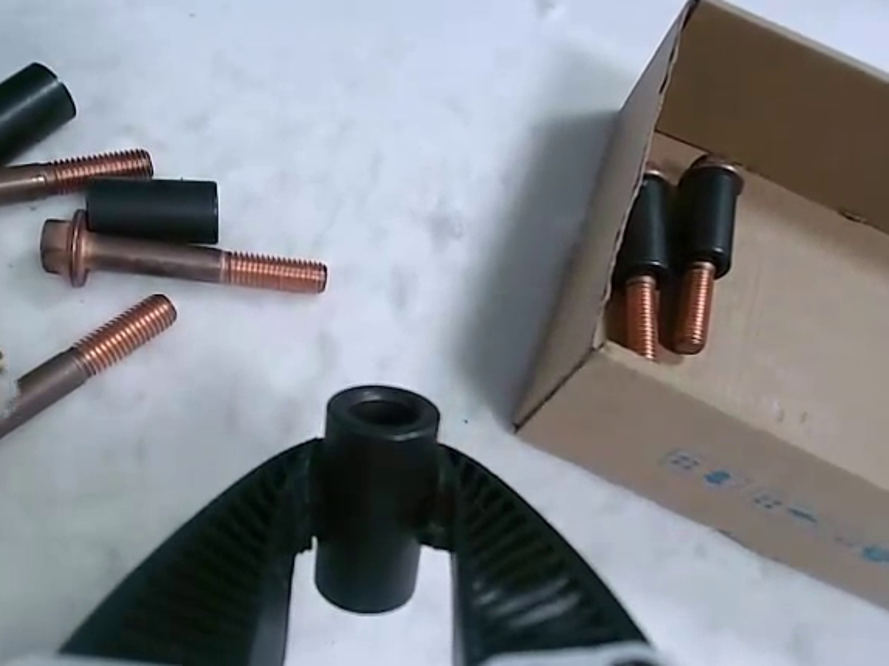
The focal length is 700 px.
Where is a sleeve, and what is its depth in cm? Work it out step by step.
Position in the image: (378, 493)
Edge pixels: (383, 386), (383, 612)
Span in the image = 612 - 386 = 226 px
Actual span ~ 4.1 cm
Depth = focal length * actual span / span in the image = 700 * 4.1 / 226 = 12.7 cm
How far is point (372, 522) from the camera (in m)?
0.12
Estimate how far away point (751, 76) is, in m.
0.23
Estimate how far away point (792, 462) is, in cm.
15.1
